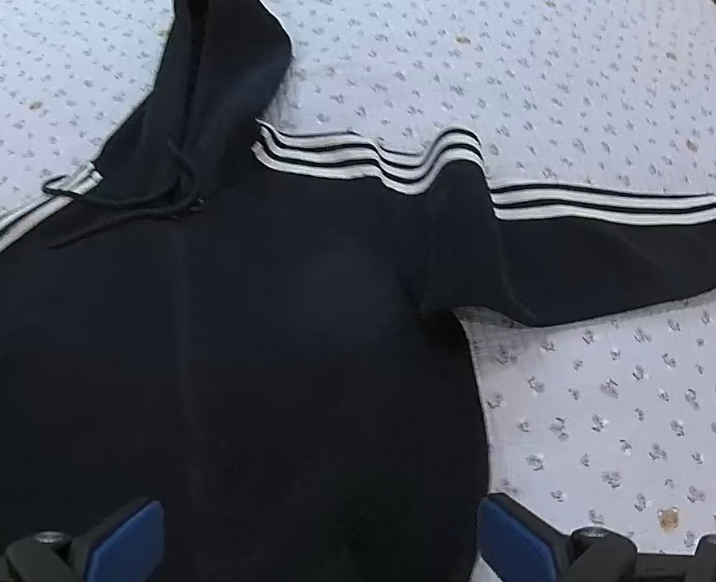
Prompt: i need the depth for the spot at pixel [557, 135]
Answer in mm.
Response: Roughly 634mm from the viewpoint.

Prompt: Straight-line distance, the spot at pixel [557, 135] to the spot at pixel [68, 159]? Answer in mm.
Response: My estimate is 556mm.

Prompt: between the spot at pixel [199, 32] and the spot at pixel [385, 220] which is further from camera
Response: The spot at pixel [199, 32].

Prompt: Estimate the real-world distance between the spot at pixel [46, 417] and the spot at pixel [561, 476]. Answer in mm.
Response: About 428mm, straight-line.

Prompt: Can you tell if the spot at pixel [46, 417] is closer to the camera than the spot at pixel [68, 159]? (yes/no)
Response: Yes.

Prompt: Tell me the distance from the viewpoint to the spot at pixel [561, 476]. Answer in mm.
Response: The spot at pixel [561, 476] sits about 420mm away.

